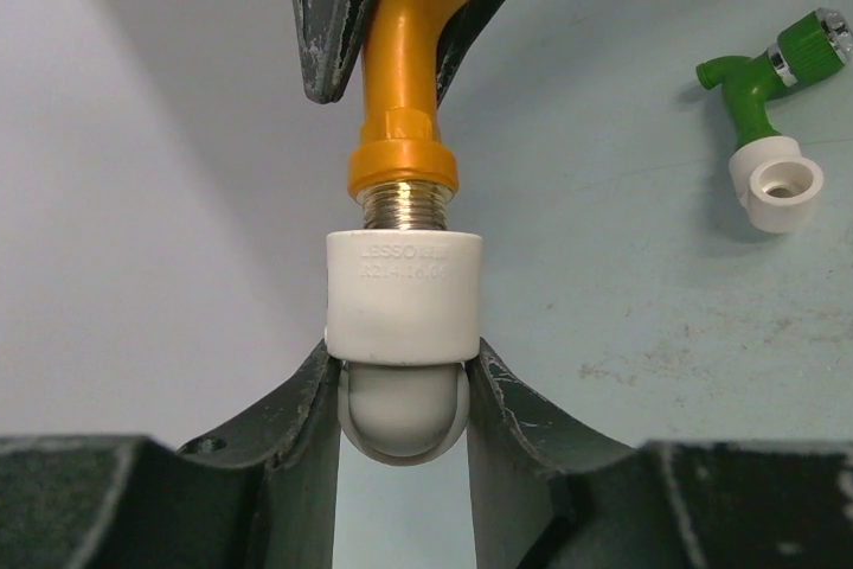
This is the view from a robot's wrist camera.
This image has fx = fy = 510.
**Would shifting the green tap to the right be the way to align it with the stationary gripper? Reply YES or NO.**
NO

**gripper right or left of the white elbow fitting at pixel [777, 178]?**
left

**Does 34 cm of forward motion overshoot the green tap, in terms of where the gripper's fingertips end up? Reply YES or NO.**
YES

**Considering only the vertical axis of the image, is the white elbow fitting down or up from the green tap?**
down

